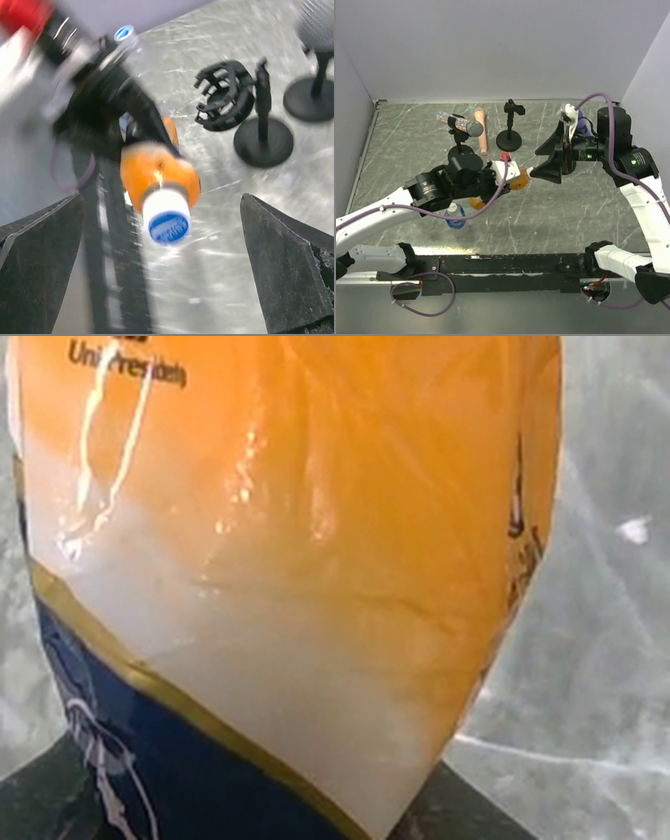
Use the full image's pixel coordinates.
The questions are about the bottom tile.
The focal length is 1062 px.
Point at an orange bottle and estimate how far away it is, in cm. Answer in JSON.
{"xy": [287, 429], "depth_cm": 7.6}
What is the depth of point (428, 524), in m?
0.079
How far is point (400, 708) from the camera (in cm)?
8.3
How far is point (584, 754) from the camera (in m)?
0.376
